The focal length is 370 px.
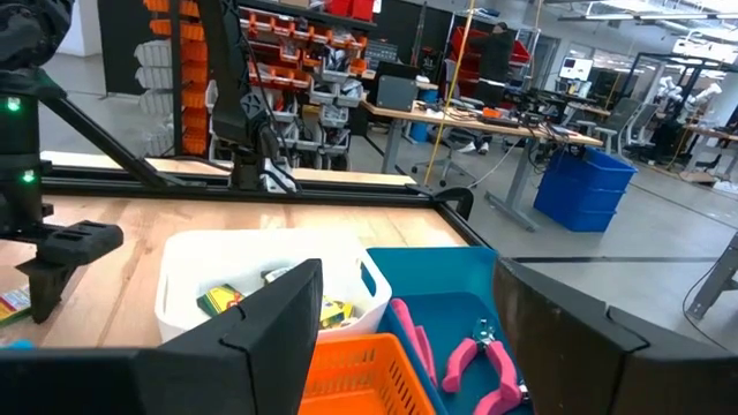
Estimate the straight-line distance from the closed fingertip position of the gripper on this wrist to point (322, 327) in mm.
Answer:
268

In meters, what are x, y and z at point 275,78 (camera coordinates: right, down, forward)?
(-0.528, -0.728, 2.074)

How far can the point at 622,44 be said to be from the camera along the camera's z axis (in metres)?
4.878

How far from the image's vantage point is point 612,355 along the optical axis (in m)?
0.060

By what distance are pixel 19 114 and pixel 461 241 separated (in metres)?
0.583

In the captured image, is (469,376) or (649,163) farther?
(649,163)

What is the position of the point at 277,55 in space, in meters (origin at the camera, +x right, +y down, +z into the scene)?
(-0.514, -0.855, 2.066)

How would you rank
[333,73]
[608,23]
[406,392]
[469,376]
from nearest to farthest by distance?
[406,392], [469,376], [333,73], [608,23]

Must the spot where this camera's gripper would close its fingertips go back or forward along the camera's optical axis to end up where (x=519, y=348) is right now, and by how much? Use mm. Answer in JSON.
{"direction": "back", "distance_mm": 19}

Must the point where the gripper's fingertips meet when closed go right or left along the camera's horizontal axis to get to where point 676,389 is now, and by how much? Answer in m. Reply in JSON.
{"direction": "right", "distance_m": 0.030}

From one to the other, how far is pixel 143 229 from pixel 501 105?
312.1cm

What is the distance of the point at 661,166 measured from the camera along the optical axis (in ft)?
16.939

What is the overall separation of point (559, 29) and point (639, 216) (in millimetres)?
2677

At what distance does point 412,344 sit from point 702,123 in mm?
6390

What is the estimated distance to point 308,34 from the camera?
1.989 m

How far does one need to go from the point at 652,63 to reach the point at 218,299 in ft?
20.339

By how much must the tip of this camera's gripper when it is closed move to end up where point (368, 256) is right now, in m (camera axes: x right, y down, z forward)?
(-0.012, 0.032, 0.293)

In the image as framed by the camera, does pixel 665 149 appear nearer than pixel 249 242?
No

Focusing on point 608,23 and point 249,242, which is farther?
point 608,23

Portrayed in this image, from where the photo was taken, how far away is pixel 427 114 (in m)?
2.329

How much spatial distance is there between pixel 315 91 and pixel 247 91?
1644mm

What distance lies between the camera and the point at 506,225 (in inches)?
116.69

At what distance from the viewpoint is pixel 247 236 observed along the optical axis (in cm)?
39.2

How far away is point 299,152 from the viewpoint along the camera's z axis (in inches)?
90.69

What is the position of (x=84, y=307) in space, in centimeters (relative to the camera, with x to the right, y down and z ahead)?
(-28.1, 9.6, 36.4)

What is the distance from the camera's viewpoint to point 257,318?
0.068 metres

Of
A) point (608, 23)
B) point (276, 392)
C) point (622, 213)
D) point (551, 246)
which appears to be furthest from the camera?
point (608, 23)
